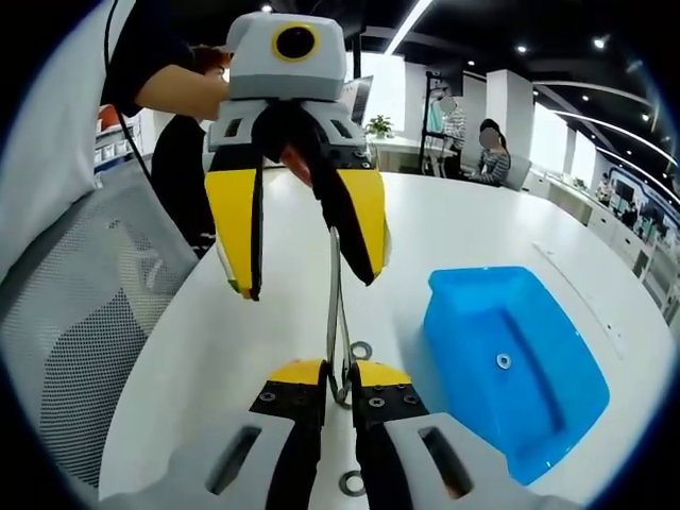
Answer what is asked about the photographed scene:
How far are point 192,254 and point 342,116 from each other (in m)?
0.27

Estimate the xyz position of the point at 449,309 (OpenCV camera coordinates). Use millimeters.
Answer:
(73, 34, 137)

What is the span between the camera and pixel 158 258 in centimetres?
22.0

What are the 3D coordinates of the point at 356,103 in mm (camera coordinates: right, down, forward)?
(57, -599, 711)

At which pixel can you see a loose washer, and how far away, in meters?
[361, 349], 0.170 meters

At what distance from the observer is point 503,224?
15.36 inches

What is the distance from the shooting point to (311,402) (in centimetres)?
6.9

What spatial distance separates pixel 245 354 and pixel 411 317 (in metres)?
0.15

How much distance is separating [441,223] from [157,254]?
0.45 meters

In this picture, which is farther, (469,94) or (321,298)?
(469,94)

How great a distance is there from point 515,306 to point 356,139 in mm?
218

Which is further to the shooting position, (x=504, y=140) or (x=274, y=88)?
(x=504, y=140)

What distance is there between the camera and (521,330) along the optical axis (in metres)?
0.16

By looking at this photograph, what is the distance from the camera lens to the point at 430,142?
185.8cm

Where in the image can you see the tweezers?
[337, 308]

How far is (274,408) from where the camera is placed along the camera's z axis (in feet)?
0.20

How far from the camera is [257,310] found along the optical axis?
20.2 centimetres

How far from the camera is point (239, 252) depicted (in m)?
0.07
